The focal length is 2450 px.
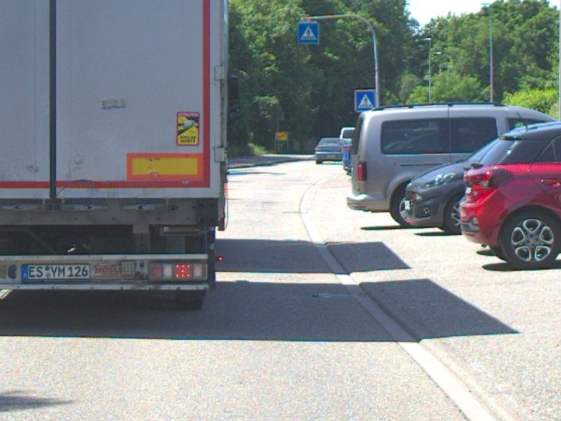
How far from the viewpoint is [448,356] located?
16.0 metres

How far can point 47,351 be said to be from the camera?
16.3 metres

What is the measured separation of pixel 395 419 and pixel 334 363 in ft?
9.45

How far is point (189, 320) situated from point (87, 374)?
375cm

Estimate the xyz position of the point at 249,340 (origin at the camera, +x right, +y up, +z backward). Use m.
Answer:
(-0.22, -0.90, -17.13)

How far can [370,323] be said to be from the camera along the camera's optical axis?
18862mm

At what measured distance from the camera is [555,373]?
47.7ft

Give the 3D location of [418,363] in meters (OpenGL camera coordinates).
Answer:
(0.86, -0.96, -15.45)

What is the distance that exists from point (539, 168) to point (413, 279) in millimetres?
2268

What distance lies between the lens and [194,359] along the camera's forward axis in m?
15.7

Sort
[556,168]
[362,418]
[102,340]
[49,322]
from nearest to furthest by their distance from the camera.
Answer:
1. [362,418]
2. [102,340]
3. [49,322]
4. [556,168]

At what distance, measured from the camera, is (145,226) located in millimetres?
19383

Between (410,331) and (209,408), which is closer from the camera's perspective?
(209,408)

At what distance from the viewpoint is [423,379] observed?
14474 mm

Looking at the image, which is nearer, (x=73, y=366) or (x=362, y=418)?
(x=362, y=418)

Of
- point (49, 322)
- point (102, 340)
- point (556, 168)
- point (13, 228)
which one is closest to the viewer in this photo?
point (102, 340)

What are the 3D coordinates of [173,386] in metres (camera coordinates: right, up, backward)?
(-0.61, -1.00, -14.01)

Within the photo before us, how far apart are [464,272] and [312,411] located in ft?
40.2

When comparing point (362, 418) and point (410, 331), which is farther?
point (410, 331)

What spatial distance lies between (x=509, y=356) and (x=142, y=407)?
339 cm

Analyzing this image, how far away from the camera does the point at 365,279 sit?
80.9 feet

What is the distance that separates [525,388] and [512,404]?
2.07 feet

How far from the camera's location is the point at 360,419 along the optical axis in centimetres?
1258
